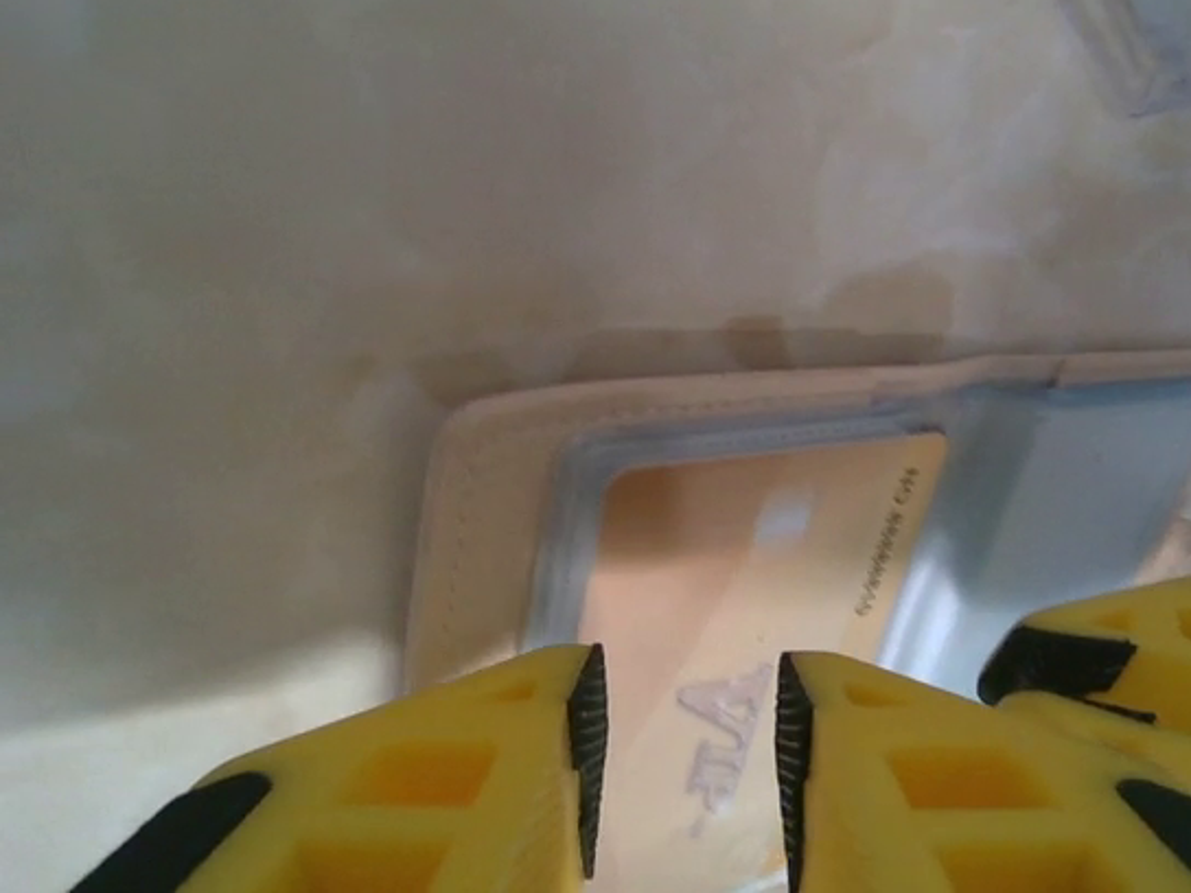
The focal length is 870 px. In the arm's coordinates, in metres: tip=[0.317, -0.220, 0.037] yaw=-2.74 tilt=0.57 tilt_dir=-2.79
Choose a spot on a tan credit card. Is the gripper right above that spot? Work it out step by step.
Tan credit card: pixel (747, 559)
Spot straight below the gripper: (631, 613)
Gap right in the picture ~ 0.016 m
Gap up in the picture ~ 0.002 m
Picture right, in the arm's axes = (cos(yaw), sin(yaw)) = (cos(-2.74), sin(-2.74)) = (-0.920, -0.391)
Picture up, in the arm's axes = (-sin(yaw), cos(yaw)) = (0.391, -0.920)
Move = gap right * picture right + gap up * picture up = 0.016 * (-0.920, -0.391) + 0.002 * (0.391, -0.920) = (-0.014, -0.008) m
New position = tip + move = (0.317, -0.220) + (-0.014, -0.008) = (0.303, -0.228) m
Distance to move = sqrt((-0.014)**2 + (-0.008)**2) = 0.016 m
Lined up (within 0.02 m)? 0.016 < 0.02, so yes
